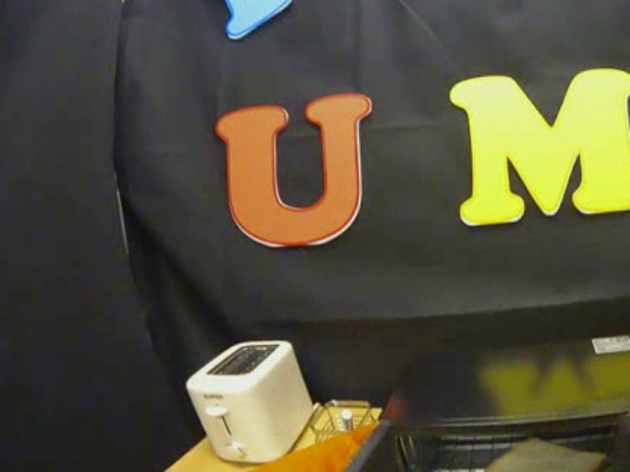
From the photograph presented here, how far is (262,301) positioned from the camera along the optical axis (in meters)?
0.89

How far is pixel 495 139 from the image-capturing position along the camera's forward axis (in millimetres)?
734

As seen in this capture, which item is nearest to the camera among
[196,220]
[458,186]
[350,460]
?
[350,460]

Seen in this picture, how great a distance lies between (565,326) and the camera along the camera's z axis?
69.0 centimetres

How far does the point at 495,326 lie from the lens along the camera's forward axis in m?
0.73

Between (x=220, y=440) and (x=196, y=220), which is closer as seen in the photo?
(x=220, y=440)

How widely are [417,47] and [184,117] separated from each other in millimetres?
478

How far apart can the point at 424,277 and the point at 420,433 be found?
41.0 centimetres

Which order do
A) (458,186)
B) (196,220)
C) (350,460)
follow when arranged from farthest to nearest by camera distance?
(196,220), (458,186), (350,460)

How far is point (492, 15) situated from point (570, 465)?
793 millimetres

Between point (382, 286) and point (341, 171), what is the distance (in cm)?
23.1

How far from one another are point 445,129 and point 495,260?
263 millimetres

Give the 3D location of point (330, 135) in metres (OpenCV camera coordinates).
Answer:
(0.022, -0.196, 0.831)

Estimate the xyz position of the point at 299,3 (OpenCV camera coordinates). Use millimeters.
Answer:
(-69, -491, 837)

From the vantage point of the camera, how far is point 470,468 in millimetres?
482

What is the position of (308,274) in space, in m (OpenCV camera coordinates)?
(-0.014, 0.076, 0.852)

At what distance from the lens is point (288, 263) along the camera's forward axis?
867 mm

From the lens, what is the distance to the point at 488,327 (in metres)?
0.74

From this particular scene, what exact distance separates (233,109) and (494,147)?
496mm

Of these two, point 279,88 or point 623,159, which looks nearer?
point 623,159

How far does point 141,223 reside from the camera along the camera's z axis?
0.97 m

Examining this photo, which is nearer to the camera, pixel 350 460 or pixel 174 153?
pixel 350 460

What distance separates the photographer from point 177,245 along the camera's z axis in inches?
37.38
